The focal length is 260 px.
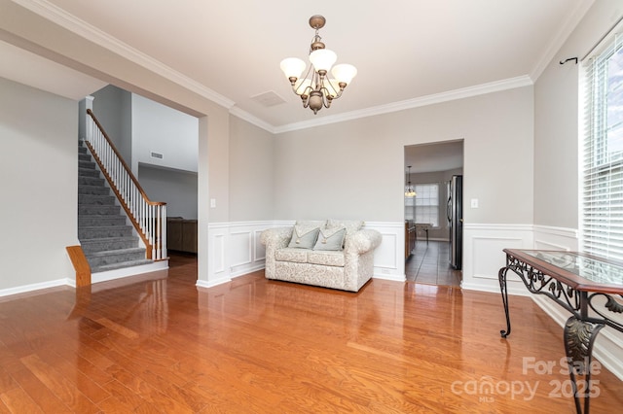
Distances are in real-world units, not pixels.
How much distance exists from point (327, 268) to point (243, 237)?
64.5 inches

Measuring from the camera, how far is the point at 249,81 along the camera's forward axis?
3307 mm

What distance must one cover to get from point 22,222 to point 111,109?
4.33 m

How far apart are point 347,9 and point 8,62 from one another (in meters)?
3.78

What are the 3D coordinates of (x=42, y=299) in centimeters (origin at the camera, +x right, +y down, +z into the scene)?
(-313, 108, 298)

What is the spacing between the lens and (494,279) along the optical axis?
3.34 metres

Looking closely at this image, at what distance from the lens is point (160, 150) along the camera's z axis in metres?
6.53

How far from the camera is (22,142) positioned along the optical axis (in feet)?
11.0

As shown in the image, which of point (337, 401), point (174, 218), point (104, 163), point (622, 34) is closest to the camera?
point (337, 401)

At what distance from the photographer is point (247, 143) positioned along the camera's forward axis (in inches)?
176

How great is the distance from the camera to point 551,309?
2562mm

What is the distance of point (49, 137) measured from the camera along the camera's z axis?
3.58 metres

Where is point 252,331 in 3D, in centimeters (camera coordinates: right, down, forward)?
(-51, 109, 222)

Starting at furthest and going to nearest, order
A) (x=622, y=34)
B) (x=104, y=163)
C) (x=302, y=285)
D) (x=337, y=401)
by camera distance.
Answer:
(x=104, y=163)
(x=302, y=285)
(x=622, y=34)
(x=337, y=401)

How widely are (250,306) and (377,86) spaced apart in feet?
10.4

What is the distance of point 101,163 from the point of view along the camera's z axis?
5316 mm

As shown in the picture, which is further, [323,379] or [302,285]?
[302,285]

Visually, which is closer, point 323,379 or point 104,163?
point 323,379

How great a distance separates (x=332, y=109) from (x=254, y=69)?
1.54 metres

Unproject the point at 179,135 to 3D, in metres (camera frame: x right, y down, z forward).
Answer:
(-3.58, -1.94, 6.95)

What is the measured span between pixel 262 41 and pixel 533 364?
3449 mm

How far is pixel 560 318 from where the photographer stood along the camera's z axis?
2373 mm

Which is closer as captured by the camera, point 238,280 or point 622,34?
point 622,34
